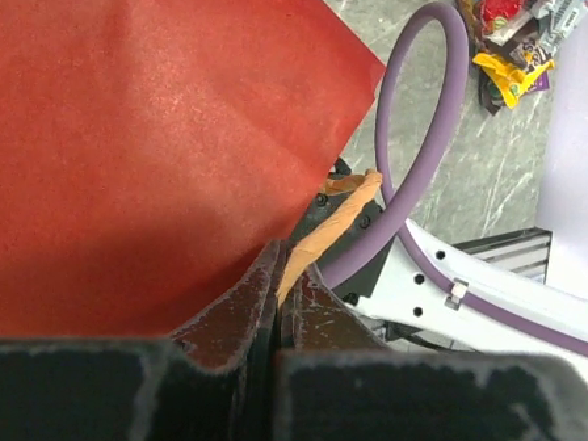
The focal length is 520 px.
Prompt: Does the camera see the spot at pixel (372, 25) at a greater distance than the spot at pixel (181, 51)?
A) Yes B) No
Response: A

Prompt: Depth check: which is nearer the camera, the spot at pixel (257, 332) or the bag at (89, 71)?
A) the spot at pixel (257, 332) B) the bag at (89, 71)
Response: A

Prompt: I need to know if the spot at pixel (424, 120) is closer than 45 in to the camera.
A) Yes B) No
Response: A

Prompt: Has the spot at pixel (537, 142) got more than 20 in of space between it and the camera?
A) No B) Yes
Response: B

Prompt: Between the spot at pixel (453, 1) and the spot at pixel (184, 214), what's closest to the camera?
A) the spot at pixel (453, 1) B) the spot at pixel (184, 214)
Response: B

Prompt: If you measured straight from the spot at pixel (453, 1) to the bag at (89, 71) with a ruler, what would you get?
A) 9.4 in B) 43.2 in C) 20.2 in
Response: C

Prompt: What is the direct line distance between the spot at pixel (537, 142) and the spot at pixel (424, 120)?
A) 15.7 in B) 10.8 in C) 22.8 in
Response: B

